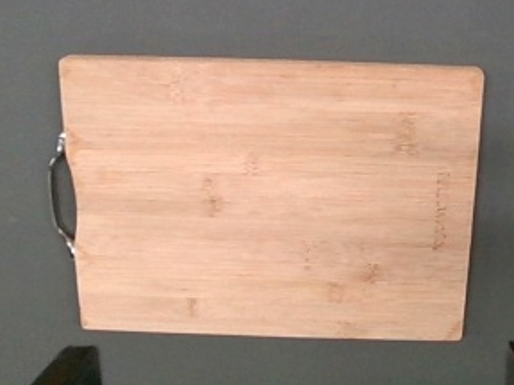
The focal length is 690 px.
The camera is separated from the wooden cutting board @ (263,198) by twenty-two inches.
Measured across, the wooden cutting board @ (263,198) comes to thirteen inches.
